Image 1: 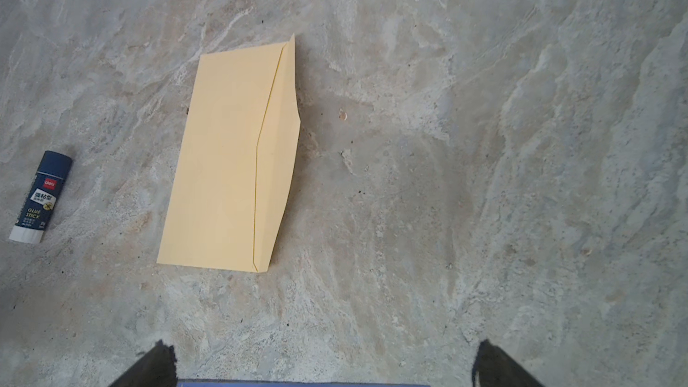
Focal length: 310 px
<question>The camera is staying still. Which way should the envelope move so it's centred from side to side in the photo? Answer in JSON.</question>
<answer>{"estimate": "right"}</answer>
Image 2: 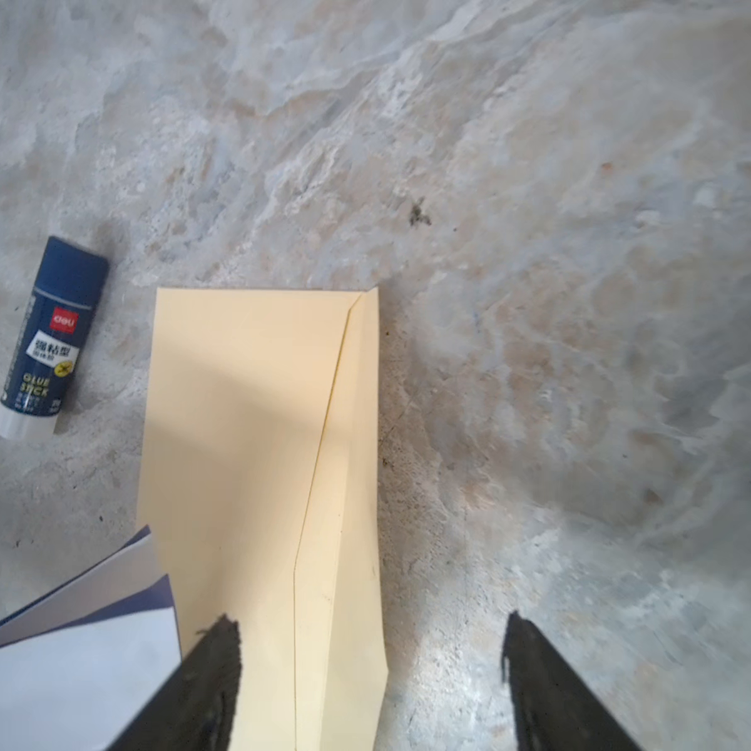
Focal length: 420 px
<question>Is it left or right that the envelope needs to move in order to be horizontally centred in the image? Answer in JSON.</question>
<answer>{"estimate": "right"}</answer>
